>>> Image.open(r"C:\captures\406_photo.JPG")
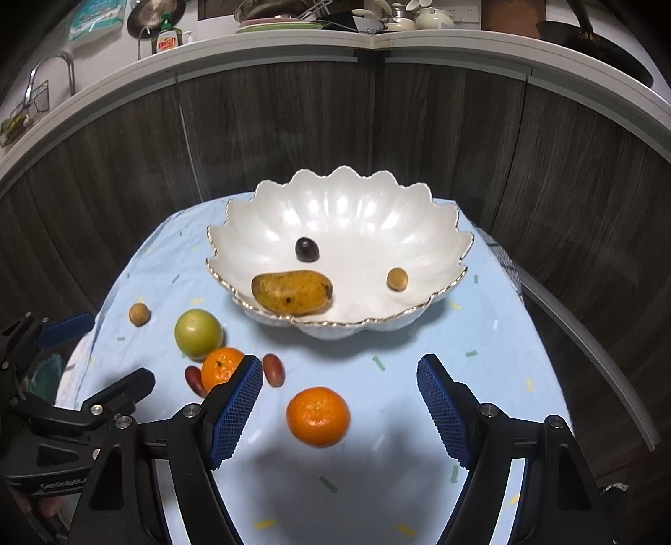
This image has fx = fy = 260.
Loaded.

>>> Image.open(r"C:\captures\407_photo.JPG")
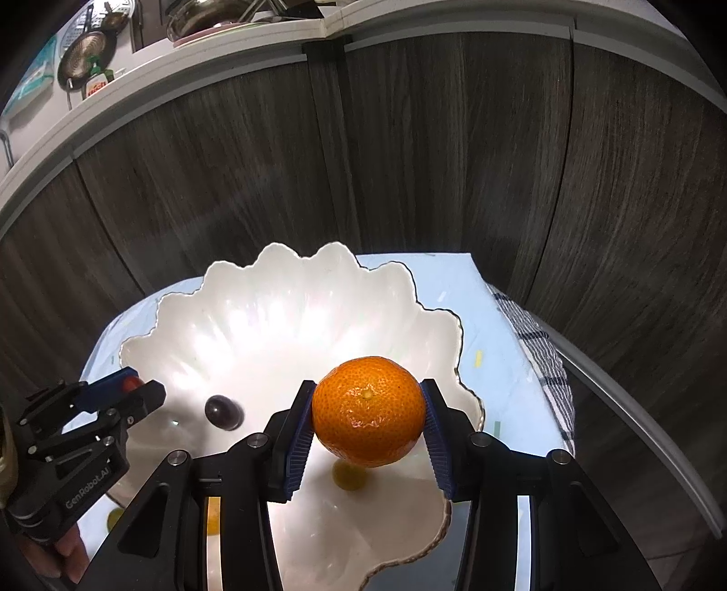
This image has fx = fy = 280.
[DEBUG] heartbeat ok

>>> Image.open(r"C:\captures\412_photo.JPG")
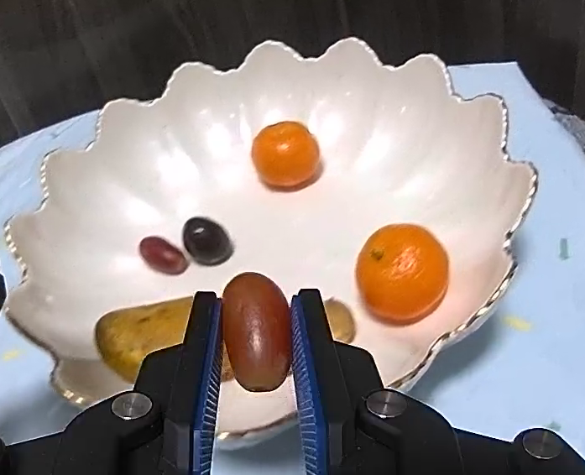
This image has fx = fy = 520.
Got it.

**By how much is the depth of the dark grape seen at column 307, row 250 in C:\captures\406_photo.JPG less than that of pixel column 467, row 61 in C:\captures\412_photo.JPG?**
20.3 centimetres.

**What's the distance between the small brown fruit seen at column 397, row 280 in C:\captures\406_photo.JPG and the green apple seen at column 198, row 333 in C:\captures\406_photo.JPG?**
19.7 centimetres.

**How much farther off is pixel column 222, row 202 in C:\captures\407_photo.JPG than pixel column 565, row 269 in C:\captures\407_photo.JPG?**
15.2 centimetres.

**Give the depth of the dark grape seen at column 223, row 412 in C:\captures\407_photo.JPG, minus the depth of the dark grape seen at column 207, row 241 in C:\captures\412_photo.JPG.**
-11.2 centimetres.

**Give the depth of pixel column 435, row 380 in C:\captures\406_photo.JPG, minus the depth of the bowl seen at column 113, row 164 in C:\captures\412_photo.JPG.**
-24.3 centimetres.

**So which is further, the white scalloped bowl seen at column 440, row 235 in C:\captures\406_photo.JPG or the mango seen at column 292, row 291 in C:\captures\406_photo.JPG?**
The white scalloped bowl.

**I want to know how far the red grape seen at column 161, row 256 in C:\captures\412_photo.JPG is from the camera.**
29.8 centimetres.

